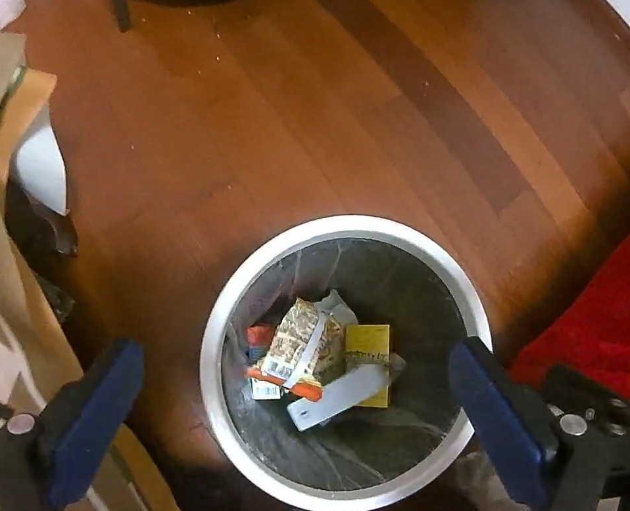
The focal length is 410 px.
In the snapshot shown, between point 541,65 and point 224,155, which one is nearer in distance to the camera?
point 224,155

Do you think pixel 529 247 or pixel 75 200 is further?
pixel 529 247

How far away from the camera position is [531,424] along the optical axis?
0.072 meters

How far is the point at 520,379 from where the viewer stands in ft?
1.539

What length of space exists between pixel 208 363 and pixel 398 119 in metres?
0.579

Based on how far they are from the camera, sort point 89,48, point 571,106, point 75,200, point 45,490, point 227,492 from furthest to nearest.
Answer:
point 571,106 → point 89,48 → point 75,200 → point 227,492 → point 45,490

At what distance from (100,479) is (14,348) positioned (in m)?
0.098

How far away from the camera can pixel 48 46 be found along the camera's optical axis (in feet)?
2.005

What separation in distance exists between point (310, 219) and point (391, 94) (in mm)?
304

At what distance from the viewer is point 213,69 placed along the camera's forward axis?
25.82 inches

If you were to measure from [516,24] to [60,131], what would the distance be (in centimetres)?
111.8

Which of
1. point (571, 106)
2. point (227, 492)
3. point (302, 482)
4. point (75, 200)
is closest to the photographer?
point (302, 482)

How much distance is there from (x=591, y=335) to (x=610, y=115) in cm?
80.3

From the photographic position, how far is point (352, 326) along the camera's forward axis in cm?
47.7

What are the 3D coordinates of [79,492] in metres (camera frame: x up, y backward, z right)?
(-0.052, -0.065, -0.049)

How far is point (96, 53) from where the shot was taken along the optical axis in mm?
625

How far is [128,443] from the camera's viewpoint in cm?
26.7

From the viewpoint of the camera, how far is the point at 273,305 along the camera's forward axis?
45.0cm

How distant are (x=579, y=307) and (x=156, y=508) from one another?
1.980 feet

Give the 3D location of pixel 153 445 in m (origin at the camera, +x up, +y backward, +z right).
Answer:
(-0.275, -0.494, -0.224)

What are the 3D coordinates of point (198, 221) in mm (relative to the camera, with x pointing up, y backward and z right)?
(50, -587, -174)

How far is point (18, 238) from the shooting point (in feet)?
1.435

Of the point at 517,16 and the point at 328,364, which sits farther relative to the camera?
the point at 517,16
